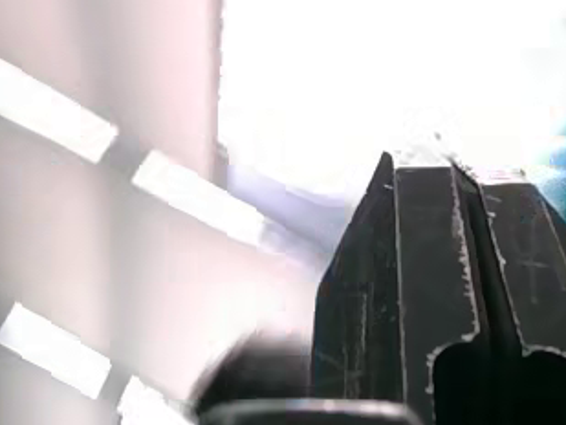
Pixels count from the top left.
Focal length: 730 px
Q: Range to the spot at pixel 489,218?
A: ~74 millimetres.
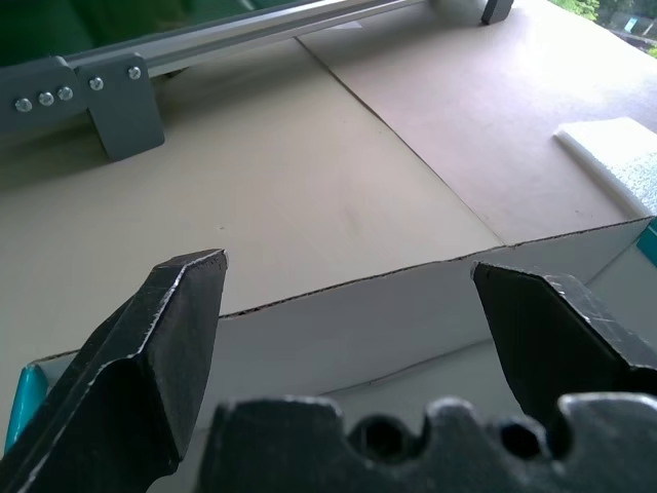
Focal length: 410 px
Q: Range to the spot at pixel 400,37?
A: ~436 millimetres.
